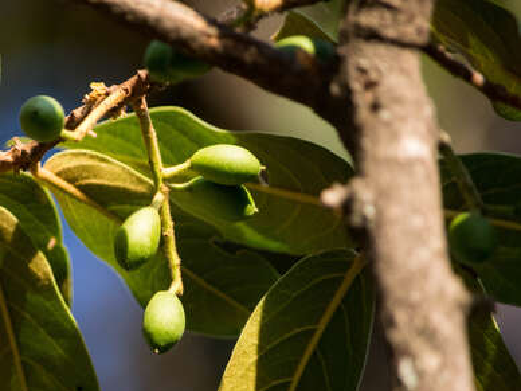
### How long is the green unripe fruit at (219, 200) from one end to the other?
0.020 meters

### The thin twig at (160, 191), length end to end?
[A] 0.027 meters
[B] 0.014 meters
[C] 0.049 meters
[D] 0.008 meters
C

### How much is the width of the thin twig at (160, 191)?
0.003 meters

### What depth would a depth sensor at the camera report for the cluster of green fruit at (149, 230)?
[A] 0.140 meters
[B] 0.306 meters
B

